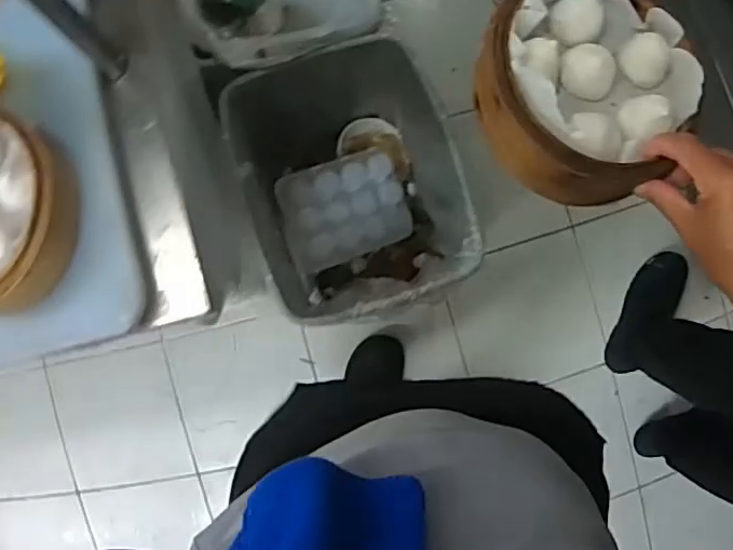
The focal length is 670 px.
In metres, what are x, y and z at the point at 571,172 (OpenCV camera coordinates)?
(0.132, -0.063, 0.410)

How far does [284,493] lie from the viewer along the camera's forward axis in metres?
0.299

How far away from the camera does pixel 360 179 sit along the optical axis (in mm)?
1130

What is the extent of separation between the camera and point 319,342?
134.9 cm

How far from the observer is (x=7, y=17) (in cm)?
52.1

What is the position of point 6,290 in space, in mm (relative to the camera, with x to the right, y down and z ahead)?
(-271, 20, 452)

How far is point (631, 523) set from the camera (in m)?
1.335

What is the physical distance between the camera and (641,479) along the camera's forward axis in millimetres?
1322

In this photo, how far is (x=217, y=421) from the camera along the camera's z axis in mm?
1341

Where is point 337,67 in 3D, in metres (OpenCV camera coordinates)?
(-0.041, -0.301, 0.936)

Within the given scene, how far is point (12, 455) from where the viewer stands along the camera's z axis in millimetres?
1358

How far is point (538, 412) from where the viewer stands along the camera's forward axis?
2.848 feet
